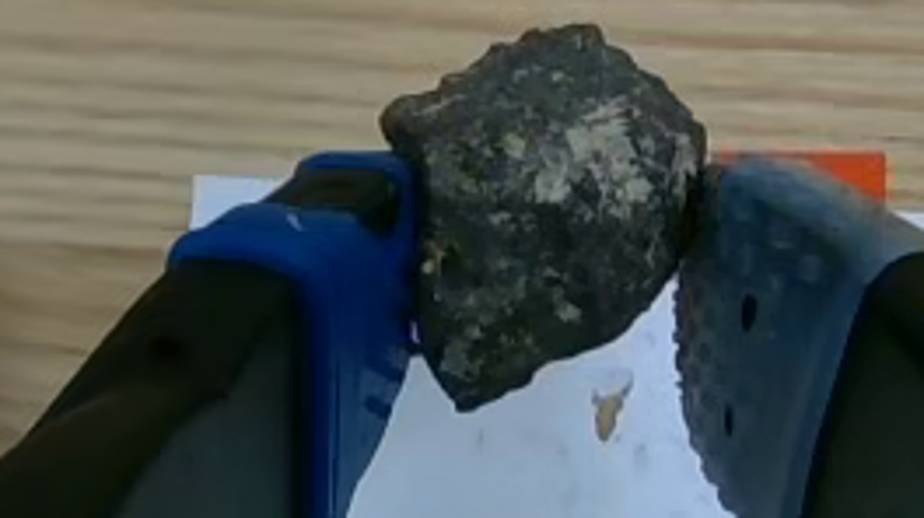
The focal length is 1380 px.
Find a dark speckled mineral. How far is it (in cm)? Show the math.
Location: (561, 159)
Edges: (420, 262), (693, 120)
Apparent span = √((693 − 420)² + (262 − 120)²) = 308 px
Real span ≈ 2.9 cm
Depth = focal length × real span ÷ apparent span = 1380 × 2.9 ÷ 308 = 13.0 cm
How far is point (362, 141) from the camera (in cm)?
16.3
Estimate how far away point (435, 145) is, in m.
0.131
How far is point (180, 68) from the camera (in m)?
0.163
